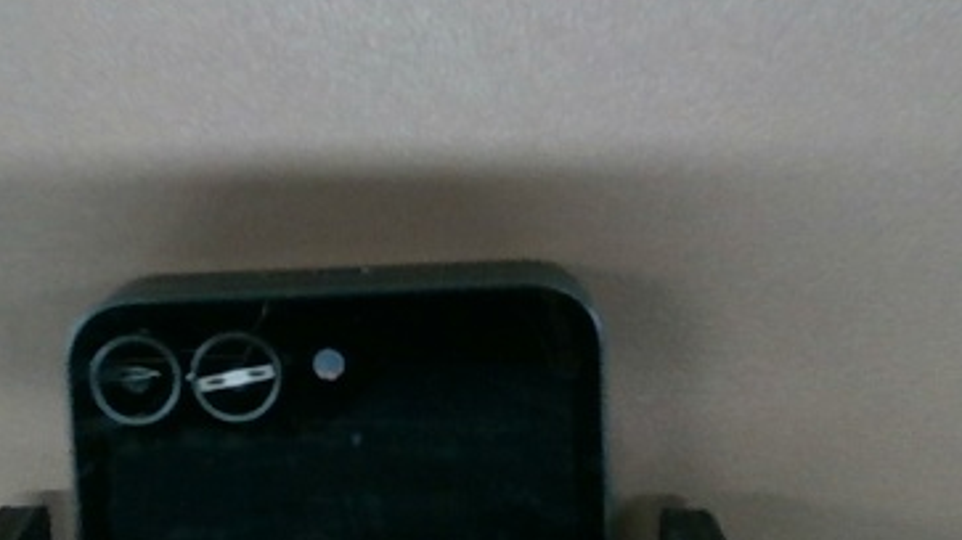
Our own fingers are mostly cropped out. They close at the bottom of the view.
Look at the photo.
> Which direction along each gripper axis, and how far, to get the fingertips on the small black phone at [340, 517]? A rough figure will do.
0.00 m to the left, 0.02 m up and 0.03 m back in the hand's frame.
